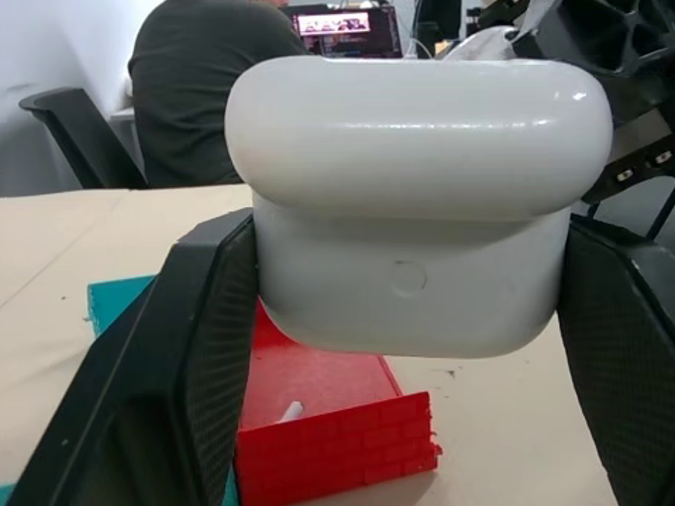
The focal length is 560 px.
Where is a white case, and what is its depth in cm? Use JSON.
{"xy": [417, 219], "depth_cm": 8.2}
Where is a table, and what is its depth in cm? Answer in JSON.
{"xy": [44, 289], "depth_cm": 50.3}
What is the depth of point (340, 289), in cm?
9.1
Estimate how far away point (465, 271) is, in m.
0.087
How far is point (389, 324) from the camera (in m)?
0.092
